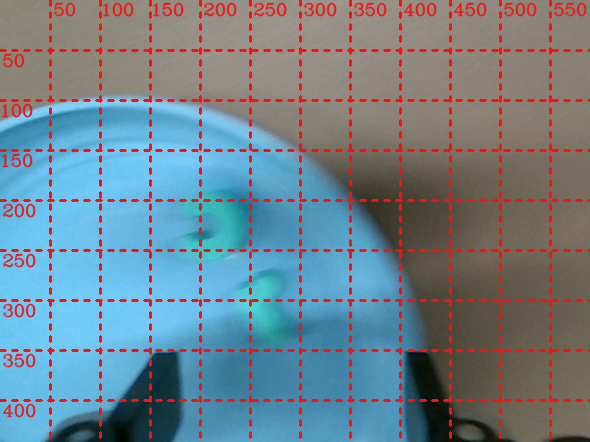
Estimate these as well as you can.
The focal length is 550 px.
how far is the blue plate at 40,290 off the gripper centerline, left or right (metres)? left by 0.096 meters
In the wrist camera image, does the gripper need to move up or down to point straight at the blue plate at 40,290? up
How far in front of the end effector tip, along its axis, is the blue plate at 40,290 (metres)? ~0.040 meters
